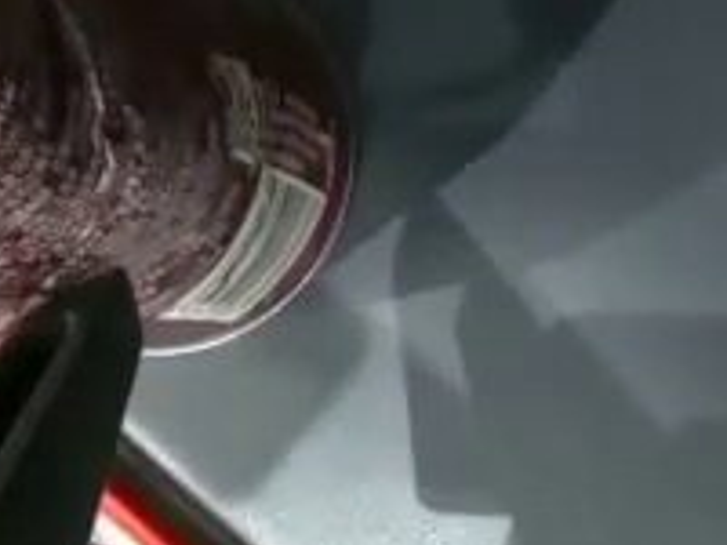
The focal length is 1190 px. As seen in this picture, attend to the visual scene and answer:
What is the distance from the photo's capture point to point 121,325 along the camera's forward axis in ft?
0.39

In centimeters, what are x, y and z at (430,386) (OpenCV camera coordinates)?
(1.1, 1.8, 18.9)

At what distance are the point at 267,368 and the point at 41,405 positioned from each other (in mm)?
99

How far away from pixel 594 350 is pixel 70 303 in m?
0.09

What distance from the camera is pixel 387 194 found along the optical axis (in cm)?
19.5

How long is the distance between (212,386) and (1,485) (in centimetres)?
10.9

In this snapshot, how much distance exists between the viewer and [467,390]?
0.19 meters

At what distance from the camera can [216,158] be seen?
14.0 centimetres

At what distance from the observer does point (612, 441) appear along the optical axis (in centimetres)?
17.9

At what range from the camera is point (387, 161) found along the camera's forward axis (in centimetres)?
19.6

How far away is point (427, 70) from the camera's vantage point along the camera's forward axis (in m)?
0.20

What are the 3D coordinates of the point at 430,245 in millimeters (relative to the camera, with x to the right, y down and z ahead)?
(11, -4, 192)

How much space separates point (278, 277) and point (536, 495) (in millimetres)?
52

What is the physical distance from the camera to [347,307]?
194 millimetres

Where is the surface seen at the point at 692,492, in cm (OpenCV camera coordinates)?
(5.0, 3.3, 17.5)

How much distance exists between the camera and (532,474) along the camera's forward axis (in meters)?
0.18

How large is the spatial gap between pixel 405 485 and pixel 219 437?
32 mm
